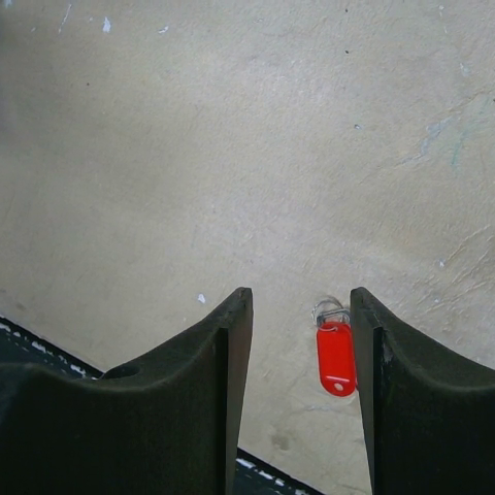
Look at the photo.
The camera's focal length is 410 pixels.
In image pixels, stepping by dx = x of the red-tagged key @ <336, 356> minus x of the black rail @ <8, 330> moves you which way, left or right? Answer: right
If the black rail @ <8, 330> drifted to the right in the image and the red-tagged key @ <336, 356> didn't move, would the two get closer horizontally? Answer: yes
